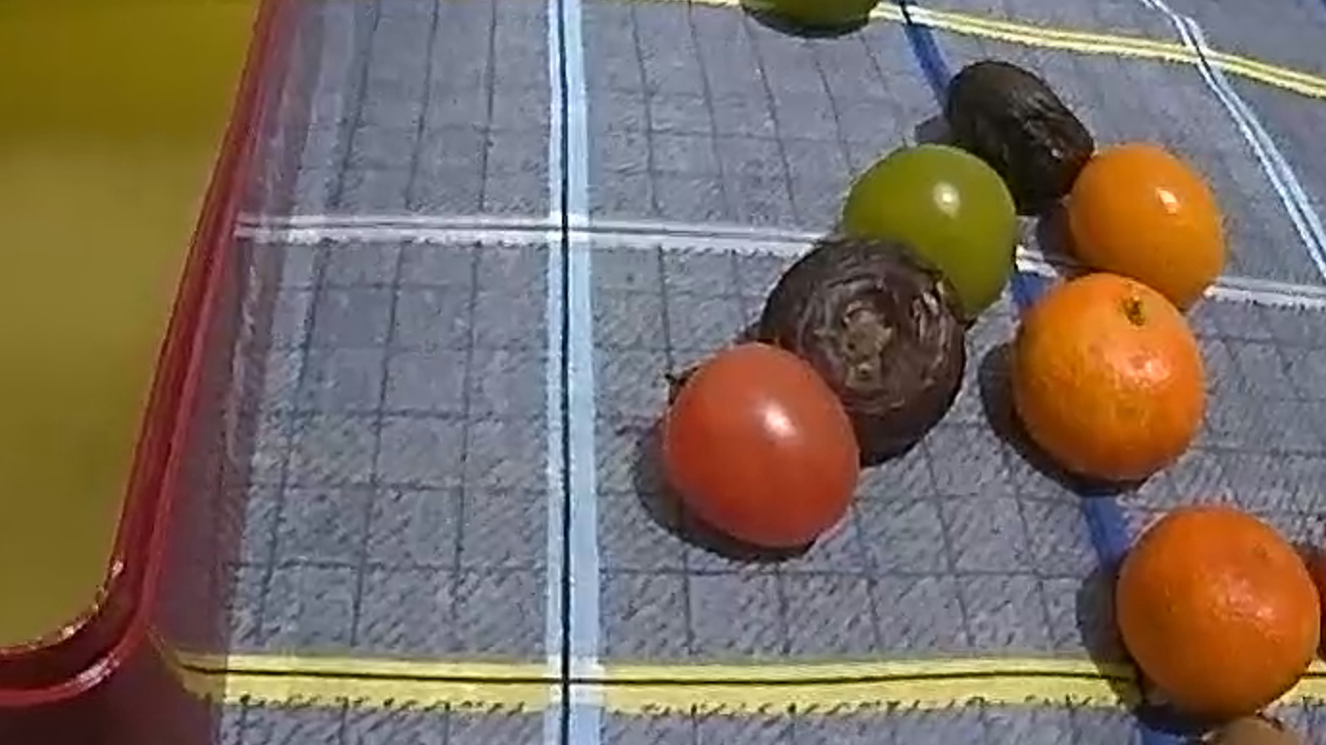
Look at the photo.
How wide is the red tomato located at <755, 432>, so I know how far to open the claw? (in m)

I'd estimate 0.034 m.

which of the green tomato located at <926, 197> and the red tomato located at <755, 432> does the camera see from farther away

The green tomato sits farther back.

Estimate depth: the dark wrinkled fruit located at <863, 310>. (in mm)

That's 207 mm.

